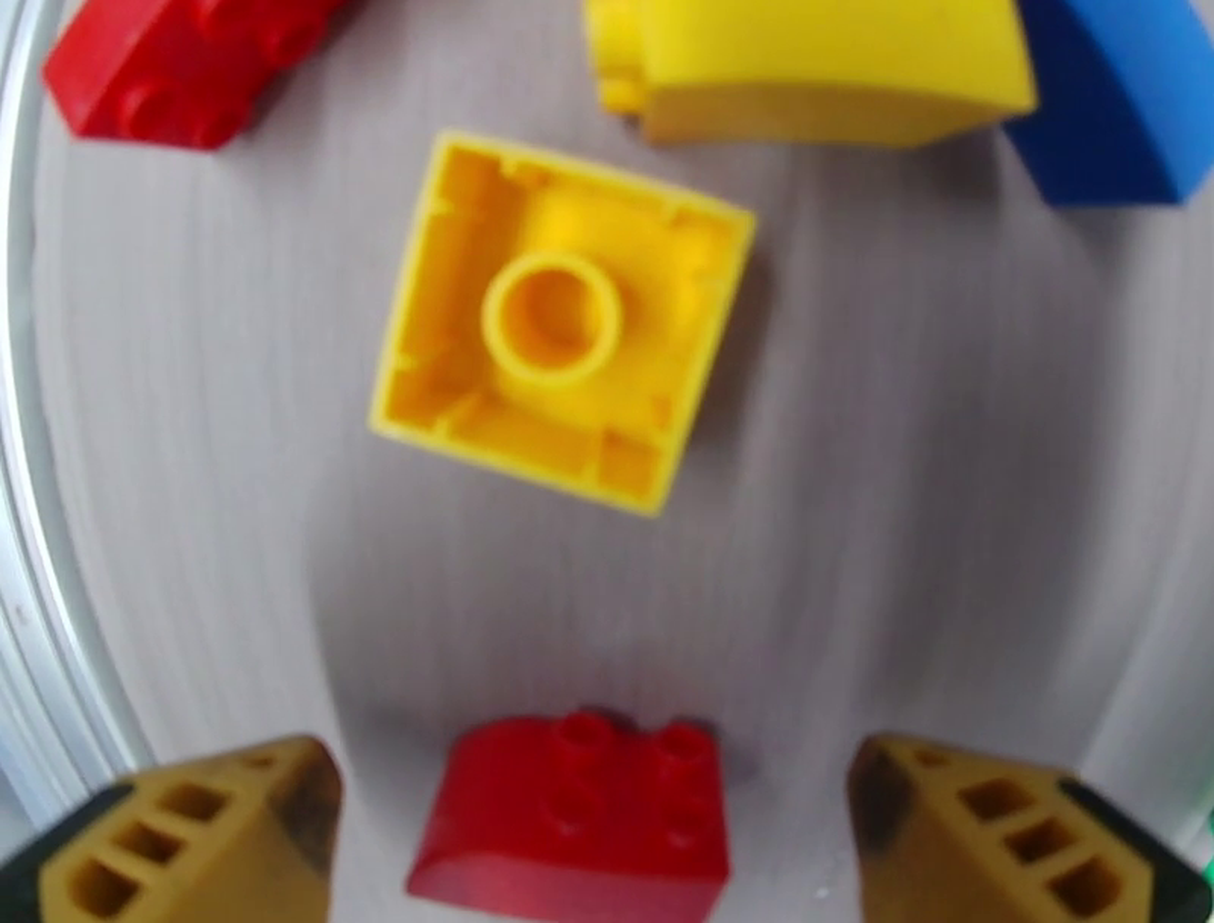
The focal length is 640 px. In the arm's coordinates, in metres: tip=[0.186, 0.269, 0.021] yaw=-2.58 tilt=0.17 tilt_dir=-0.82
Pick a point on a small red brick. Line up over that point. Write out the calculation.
Small red brick: pixel (574, 812)
Going straight down, the gripper lands at: (617, 784)
Error right in the picture ≈ -0.006 m
Error up in the picture ≈ 0.004 m
Picture right, in the arm's axes = (cos(yaw), sin(yaw)) = (cos(-2.58), sin(-2.58)) = (-0.846, -0.533)
Picture up, in the arm's axes = (-sin(yaw), cos(yaw)) = (0.533, -0.846)
Move = error right · picture right + error up · picture up = -0.006 · (-0.846, -0.533) + 0.004 · (0.533, -0.846) = (0.007, 0.000) m
Goal = tip + move = (0.186, 0.269) + (0.007, 0.000) = (0.193, 0.269) m
Length of the move = √(0.007² + 0.000²) = 0.007 m
Lined up before moving (within 0.02 m)? 0.007 < 0.02, so yes
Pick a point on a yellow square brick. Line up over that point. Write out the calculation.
Yellow square brick: pixel (562, 321)
Going straight down, the gripper lands at: (617, 784)
Error right in the picture ≈ -0.005 m
Error up in the picture ≈ 0.068 m
Picture right, in the arm's axes = (cos(yaw), sin(yaw)) = (cos(-2.58), sin(-2.58)) = (-0.846, -0.533)
Picture up, in the arm's axes = (-sin(yaw), cos(yaw)) = (0.533, -0.846)
Move = error right · picture right + error up · picture up = -0.005 · (-0.846, -0.533) + 0.068 · (0.533, -0.846) = (0.040, -0.055) m
Goal = tip + move = (0.186, 0.269) + (0.040, -0.055) = (0.226, 0.214) m
Length of the move = √(0.040² + (-0.055)²) = 0.068 m
Lined up before moving (within 0.02 m)? 0.068 ≥ 0.02, so no
